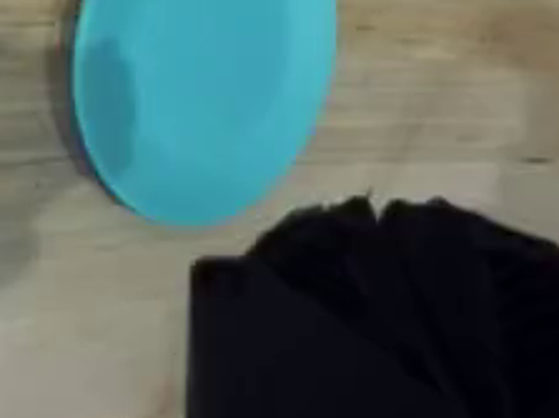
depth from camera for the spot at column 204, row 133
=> Maybe 30.3 centimetres.
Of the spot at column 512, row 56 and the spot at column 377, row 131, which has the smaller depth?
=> The spot at column 377, row 131 is closer to the camera.
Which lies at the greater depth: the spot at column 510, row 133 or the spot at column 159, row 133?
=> The spot at column 510, row 133 sits farther back.
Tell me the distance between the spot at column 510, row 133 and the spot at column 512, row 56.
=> 4.0 centimetres
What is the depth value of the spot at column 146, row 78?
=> It's roughly 27.8 centimetres from the lens.
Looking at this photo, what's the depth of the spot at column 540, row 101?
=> Around 48.3 centimetres.
